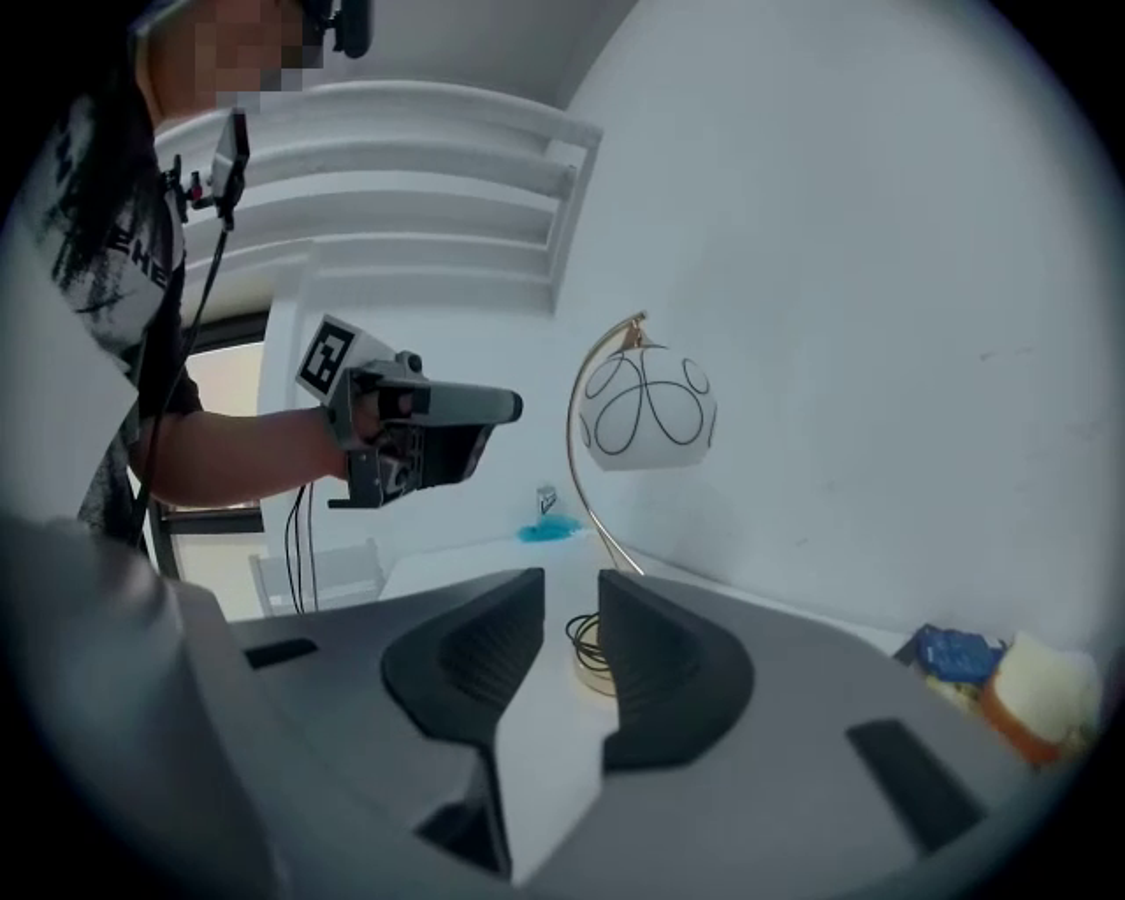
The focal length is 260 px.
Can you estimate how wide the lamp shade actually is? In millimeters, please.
~120 millimeters
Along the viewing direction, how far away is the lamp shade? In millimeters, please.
~205 millimeters
